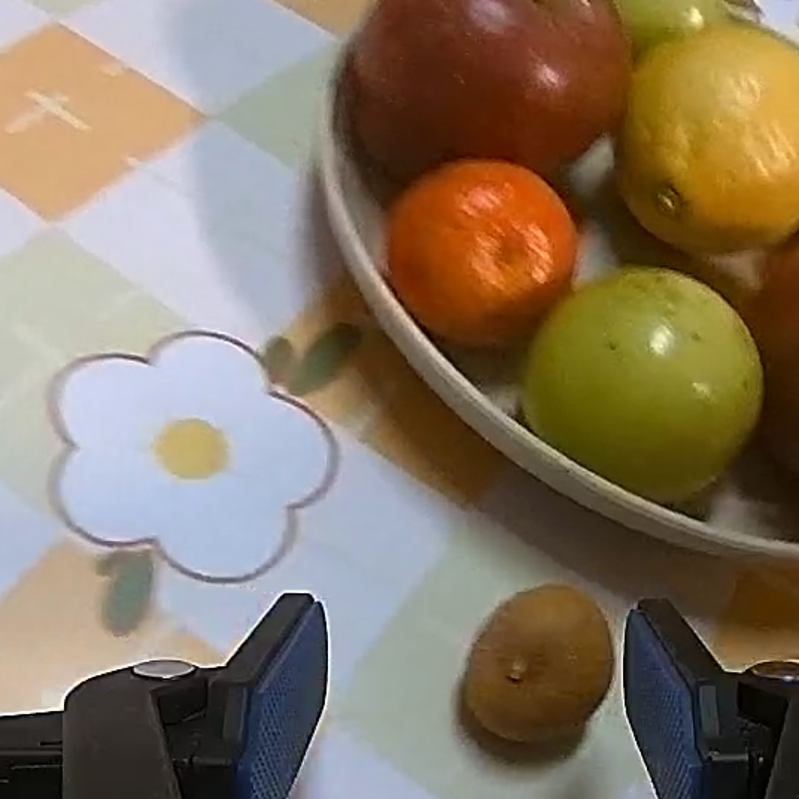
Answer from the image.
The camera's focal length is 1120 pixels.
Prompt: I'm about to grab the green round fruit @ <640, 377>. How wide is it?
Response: 4.5 cm.

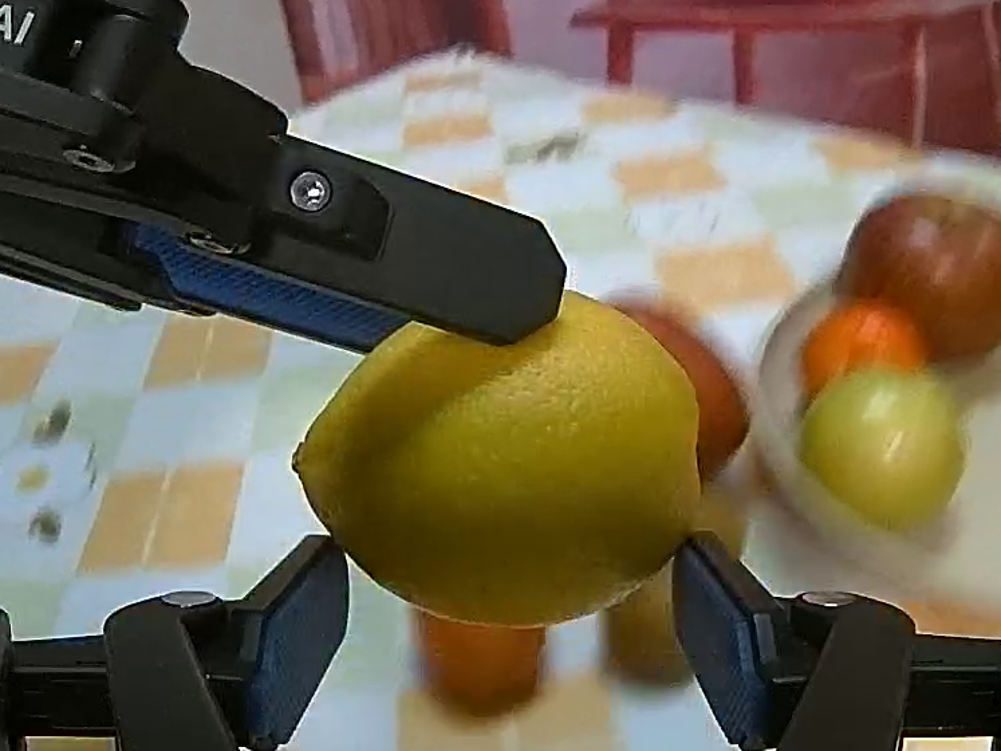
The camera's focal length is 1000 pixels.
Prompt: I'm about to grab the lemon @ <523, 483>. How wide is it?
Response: 5.6 cm.

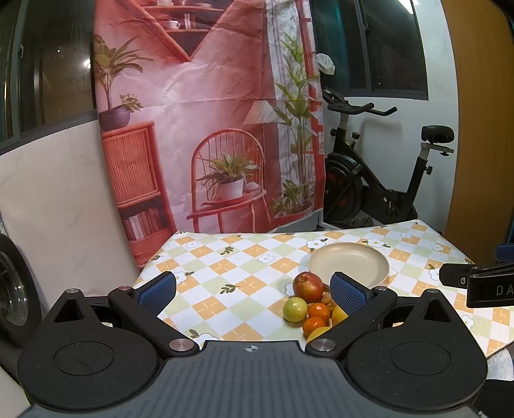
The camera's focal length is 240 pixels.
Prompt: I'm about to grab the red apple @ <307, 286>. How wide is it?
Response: 5.9 cm.

